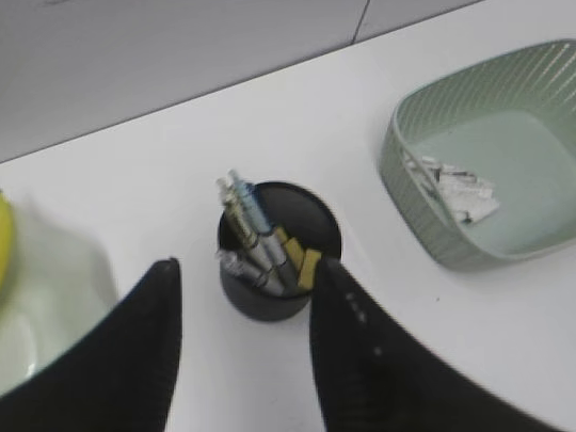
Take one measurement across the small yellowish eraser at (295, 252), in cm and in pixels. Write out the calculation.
Physical span ~ 2.1 cm
Opposite edges: (288, 240), (302, 265)
Span in pixels = sqrt((302 - 288)**2 + (265 - 240)**2) = 29 px
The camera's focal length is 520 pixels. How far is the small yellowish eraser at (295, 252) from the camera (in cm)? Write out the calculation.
Distance from the camera = focal length * physical span / span in pixels = 520 * 2.1 / 29 = 37.7 cm
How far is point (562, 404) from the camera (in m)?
0.39
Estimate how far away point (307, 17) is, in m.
0.47
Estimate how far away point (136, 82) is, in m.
0.45
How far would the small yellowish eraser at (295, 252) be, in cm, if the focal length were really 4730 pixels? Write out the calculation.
Distance from the camera = focal length * physical span / span in pixels = 4730 * 2.1 / 29 = 342.5 cm
